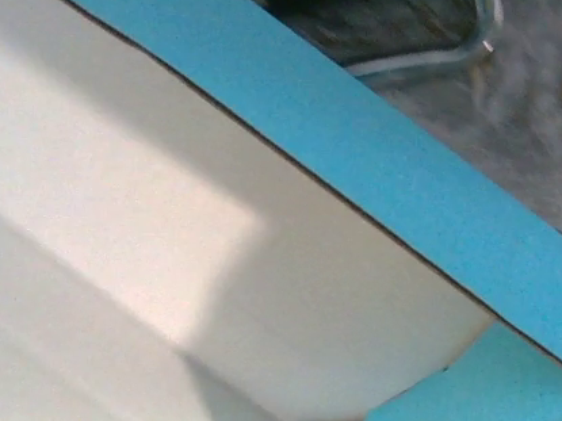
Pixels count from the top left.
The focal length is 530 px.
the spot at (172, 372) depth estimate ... 18.7 centimeters
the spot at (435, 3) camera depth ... 20.7 centimeters
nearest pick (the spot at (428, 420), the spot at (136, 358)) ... the spot at (428, 420)
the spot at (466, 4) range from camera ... 20.2 centimeters
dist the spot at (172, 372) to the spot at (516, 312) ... 14.4 centimeters
